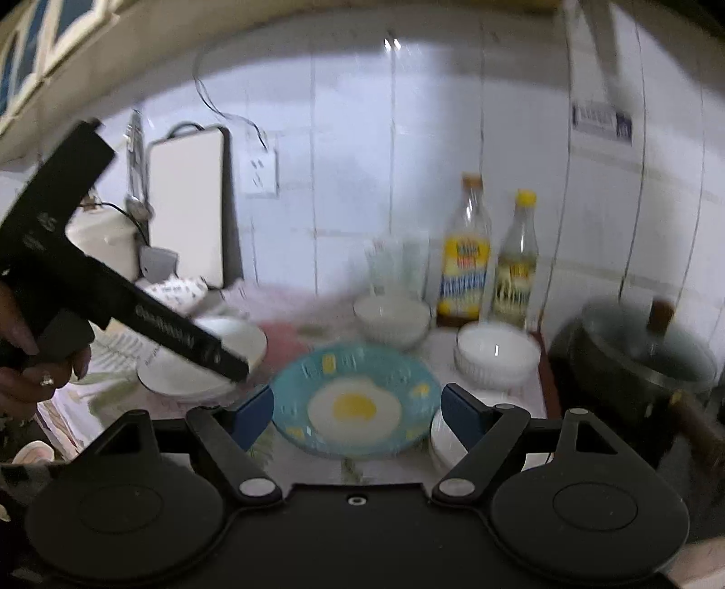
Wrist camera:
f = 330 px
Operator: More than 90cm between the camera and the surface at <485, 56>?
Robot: no
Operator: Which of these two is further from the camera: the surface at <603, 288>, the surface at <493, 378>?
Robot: surface at <603, 288>
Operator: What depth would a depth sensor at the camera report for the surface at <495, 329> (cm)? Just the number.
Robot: 45.8
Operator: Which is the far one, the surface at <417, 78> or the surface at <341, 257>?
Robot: surface at <341, 257>
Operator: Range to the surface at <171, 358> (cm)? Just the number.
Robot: 45.0
